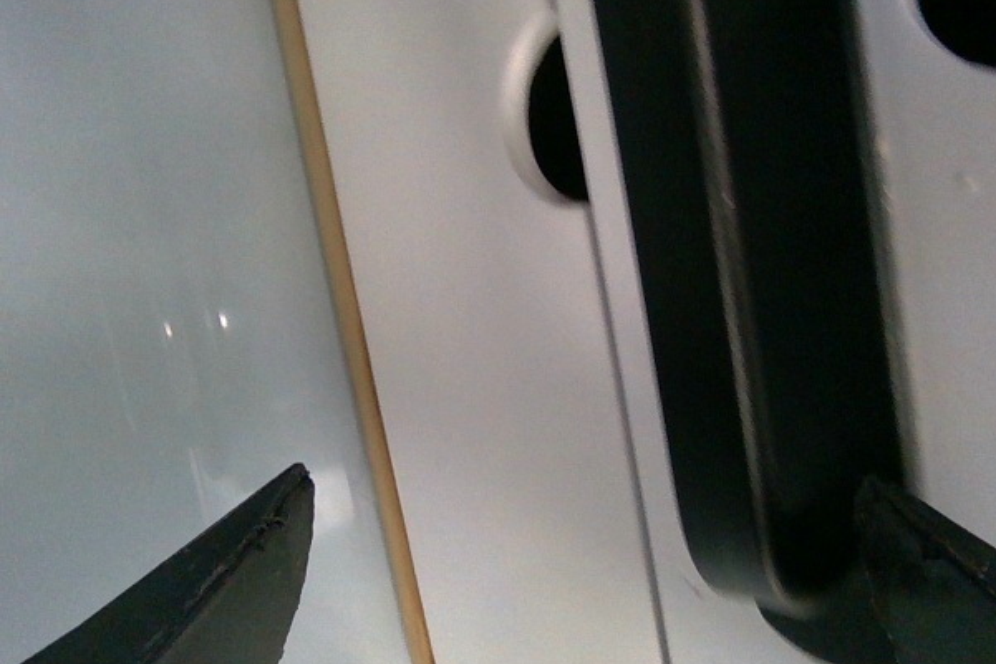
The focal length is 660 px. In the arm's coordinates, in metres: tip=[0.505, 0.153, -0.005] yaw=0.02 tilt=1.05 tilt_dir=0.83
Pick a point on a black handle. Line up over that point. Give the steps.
Black handle: at (746, 274)
Spot straight below the gripper: (179, 467)
Error right in the image ≈ -0.003 m
Error up in the image ≈ 0.029 m
Image right, in the arm's axes = (cos(yaw), sin(yaw)) = (cos(0.02), sin(0.02)) = (1.000, 0.020)
Image up, in the arm's axes = (-sin(yaw), cos(yaw)) = (-0.020, 1.000)
Move = error right × image right + error up × image up = -0.003 × (1.000, 0.020) + 0.029 × (-0.020, 1.000) = (-0.004, 0.029) m
New position = tip + move = (0.505, 0.153) + (-0.004, 0.029) = (0.501, 0.182) m
Distance to move = √((-0.004)² + 0.029²) = 0.029 m
Lined up already (within 0.02 m)? 0.029 ≥ 0.02, so no
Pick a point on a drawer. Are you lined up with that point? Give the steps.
Drawer: at (970, 211)
Spot straight below the gripper: (179, 467)
Error right in the image ≈ 0.019 m
Error up in the image ≈ 0.040 m
Image right, in the arm's axes = (cos(yaw), sin(yaw)) = (cos(0.02), sin(0.02)) = (1.000, 0.020)
Image up, in the arm's axes = (-sin(yaw), cos(yaw)) = (-0.020, 1.000)
Move = error right × image right + error up × image up = 0.019 × (1.000, 0.020) + 0.040 × (-0.020, 1.000) = (0.018, 0.040) m
New position = tip + move = (0.505, 0.153) + (0.018, 0.040) = (0.523, 0.193) m
Distance to move = √(0.018² + 0.040²) = 0.044 m
Lined up (within 0.02 m)? 0.044 ≥ 0.02, so no
